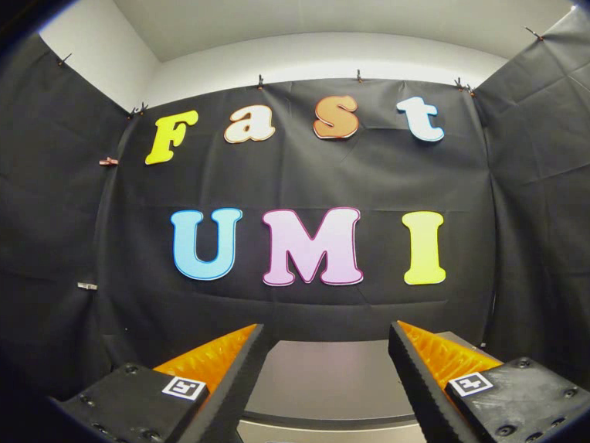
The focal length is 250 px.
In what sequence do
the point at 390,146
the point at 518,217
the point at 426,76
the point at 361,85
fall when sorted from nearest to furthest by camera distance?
the point at 518,217 → the point at 390,146 → the point at 361,85 → the point at 426,76

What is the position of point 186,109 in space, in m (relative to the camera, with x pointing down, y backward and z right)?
(-0.681, -1.156, -0.608)

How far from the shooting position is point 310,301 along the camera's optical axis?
79.5 centimetres

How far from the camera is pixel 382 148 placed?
2.967 feet

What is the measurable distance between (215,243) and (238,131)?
1.854 feet

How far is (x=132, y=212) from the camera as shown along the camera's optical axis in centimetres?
101.6

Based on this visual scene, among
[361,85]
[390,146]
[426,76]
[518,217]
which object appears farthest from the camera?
[426,76]

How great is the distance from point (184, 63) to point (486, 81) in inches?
86.51

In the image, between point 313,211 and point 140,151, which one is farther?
point 140,151

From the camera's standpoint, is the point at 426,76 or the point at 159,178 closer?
the point at 159,178

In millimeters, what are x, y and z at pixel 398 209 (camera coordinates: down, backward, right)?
(-47, -829, 360)

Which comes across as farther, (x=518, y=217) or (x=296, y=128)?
(x=296, y=128)

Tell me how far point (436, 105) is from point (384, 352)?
114.2 centimetres

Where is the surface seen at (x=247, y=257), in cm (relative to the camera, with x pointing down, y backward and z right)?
(14.5, -87.1, -16.9)

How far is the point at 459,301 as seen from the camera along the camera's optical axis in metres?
0.697

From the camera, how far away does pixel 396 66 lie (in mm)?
1252

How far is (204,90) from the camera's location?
4.556 ft

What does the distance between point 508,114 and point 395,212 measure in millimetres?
719

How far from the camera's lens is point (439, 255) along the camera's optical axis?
0.757m

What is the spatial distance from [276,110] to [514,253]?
3.847 feet

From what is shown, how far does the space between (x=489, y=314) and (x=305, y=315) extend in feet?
2.218

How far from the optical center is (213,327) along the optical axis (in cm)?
81.6

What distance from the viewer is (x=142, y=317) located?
0.867 meters
